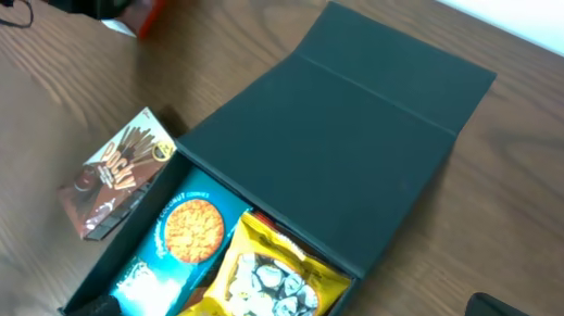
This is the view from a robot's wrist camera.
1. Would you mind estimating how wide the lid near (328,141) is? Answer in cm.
I'd put it at 19.9 centimeters.
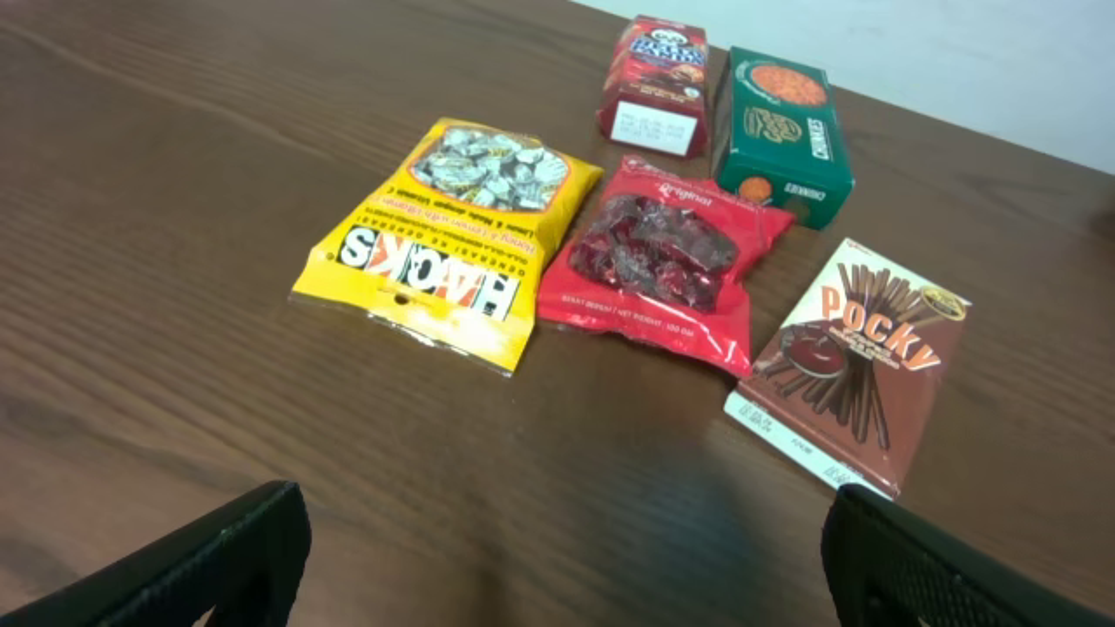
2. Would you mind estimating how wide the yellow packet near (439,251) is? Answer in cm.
I'd put it at 9.9 centimeters.
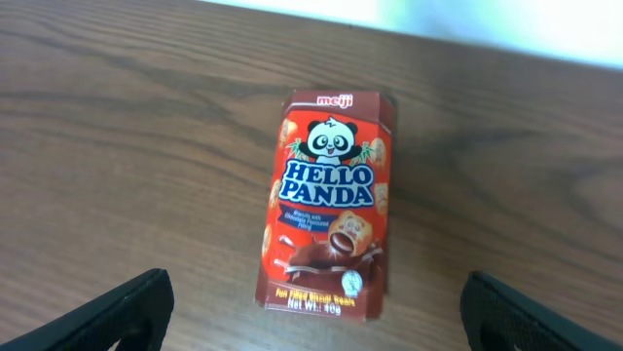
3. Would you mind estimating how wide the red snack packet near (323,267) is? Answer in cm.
I'd put it at 7.4 centimeters.
